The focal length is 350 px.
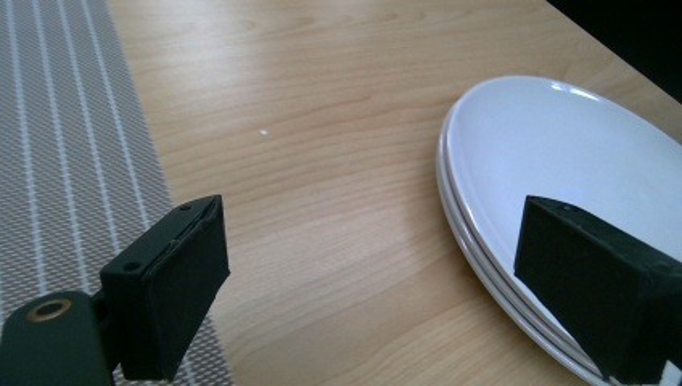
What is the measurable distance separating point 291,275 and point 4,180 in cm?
12.9

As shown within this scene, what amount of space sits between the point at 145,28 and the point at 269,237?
170mm

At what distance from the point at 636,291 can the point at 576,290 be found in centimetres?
1.4

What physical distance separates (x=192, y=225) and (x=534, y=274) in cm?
8.3

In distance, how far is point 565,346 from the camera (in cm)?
14.0

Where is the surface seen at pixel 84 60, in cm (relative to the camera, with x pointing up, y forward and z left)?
(7.6, 19.6, 14.6)

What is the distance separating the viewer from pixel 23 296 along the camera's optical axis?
0.125 m

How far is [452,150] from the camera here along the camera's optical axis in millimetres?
184

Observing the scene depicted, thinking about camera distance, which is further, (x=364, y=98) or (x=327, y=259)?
(x=364, y=98)

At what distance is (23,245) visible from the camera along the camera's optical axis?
135mm

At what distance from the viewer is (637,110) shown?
0.328 meters

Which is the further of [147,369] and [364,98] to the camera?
[364,98]

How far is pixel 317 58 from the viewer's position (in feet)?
0.825

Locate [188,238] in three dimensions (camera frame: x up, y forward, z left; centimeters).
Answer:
(-1.0, 7.3, 3.2)

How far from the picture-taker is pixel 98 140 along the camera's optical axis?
0.556 ft

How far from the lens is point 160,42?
22.1cm

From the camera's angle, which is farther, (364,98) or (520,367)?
(364,98)
